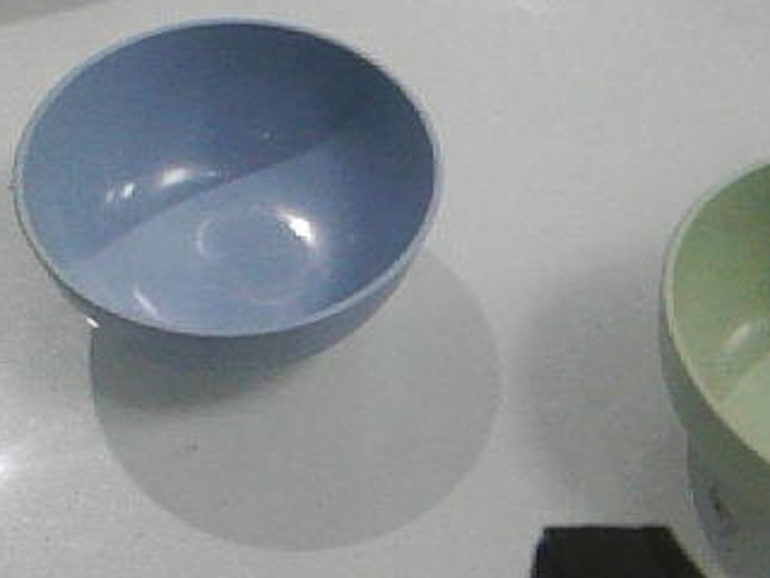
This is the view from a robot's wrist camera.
### Before I pick it up, is the blue bowl wider than 250 millimetres? (yes/no)
no

### Report the depth value at the blue bowl. A rough figure will do. Reply in plain English.
It's 432 millimetres away.

